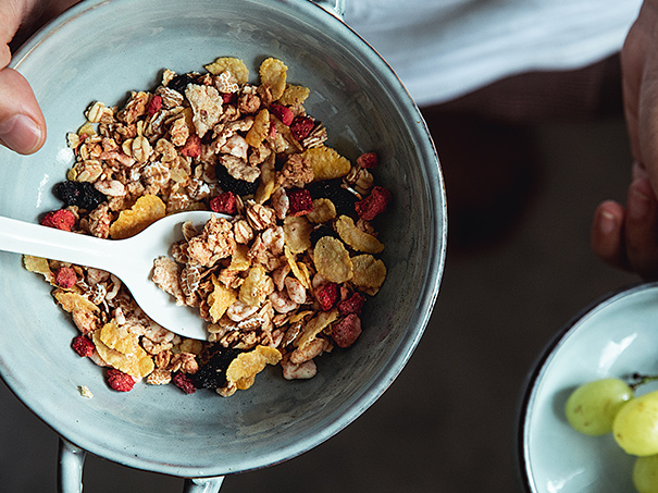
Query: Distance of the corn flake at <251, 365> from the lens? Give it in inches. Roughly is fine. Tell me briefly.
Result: Roughly 14 inches.
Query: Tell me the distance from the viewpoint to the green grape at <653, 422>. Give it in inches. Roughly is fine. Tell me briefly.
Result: 15 inches, roughly.
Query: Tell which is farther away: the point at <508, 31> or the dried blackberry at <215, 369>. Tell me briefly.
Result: I think the point at <508, 31>.
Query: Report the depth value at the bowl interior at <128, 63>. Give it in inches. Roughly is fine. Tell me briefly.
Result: Close to 14 inches.
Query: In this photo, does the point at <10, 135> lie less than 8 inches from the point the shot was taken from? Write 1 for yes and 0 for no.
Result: 0
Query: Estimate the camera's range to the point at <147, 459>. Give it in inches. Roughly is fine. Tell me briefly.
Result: Roughly 13 inches.
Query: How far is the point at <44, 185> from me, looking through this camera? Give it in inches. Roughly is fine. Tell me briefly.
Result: Estimated at 14 inches.
